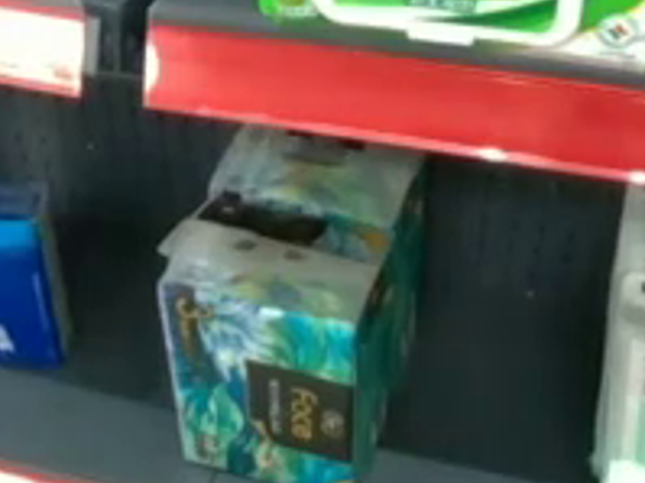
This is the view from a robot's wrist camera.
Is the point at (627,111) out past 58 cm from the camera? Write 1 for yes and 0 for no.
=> 0
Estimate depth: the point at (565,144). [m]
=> 0.471 m.
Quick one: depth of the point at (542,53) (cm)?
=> 46.9 cm.
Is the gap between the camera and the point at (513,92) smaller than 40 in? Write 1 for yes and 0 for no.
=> 1
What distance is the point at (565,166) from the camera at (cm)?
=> 47.4 cm.
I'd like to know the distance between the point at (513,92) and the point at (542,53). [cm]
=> 2.1 cm.
